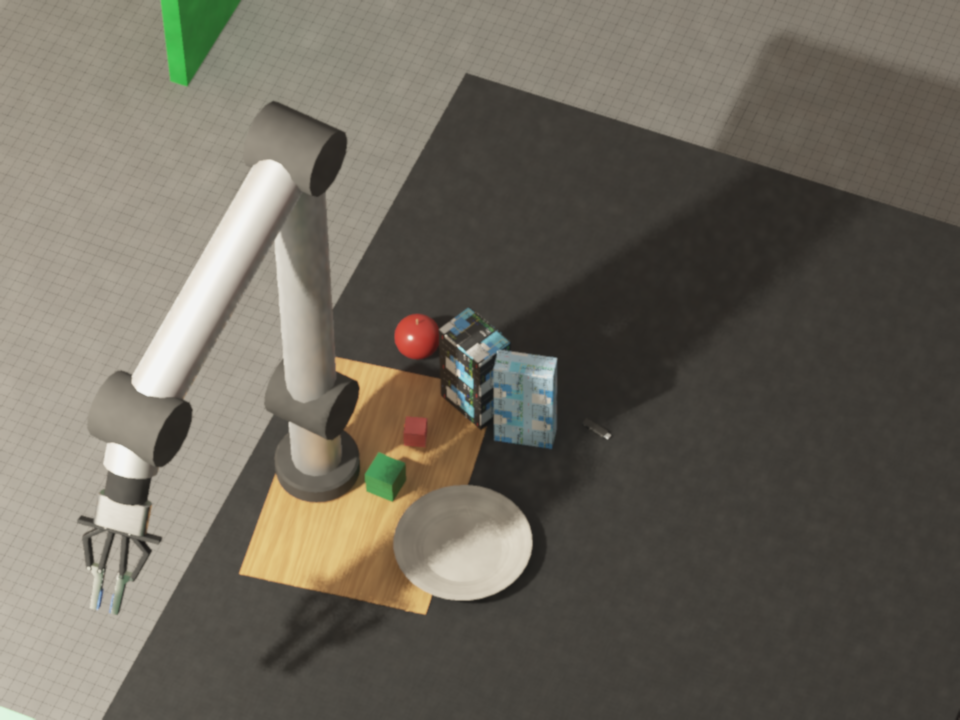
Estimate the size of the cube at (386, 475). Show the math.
Real size: about 5.9 cm
Edge pixels: (378, 495), (393, 458)
Apparent size = sqrt((393 - 378)^2 + (495 - 458)^2) = 40 px
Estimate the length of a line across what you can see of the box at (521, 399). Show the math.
Real size: about 9.3 cm
Edge pixels: (494, 399), (556, 399)
Apparent size = 556 - 494 = 62 px
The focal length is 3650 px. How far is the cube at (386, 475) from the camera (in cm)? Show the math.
Distance from the camera = focal length * real size / apparent size = 3650 * 5.9 / 40 = 538.4 cm
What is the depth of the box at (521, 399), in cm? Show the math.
Distance from the camera = focal length * real size / apparent size = 3650 * 9.3 / 62 = 547.5 cm
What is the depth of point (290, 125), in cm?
478.8
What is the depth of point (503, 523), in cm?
533.1
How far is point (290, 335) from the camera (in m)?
5.097
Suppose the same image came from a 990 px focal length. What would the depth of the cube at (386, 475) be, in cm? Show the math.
Distance from the camera = focal length * real size / apparent size = 990 * 5.9 / 40 = 146.0 cm
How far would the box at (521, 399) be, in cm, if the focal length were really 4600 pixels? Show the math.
Distance from the camera = focal length * real size / apparent size = 4600 * 9.3 / 62 = 690.0 cm
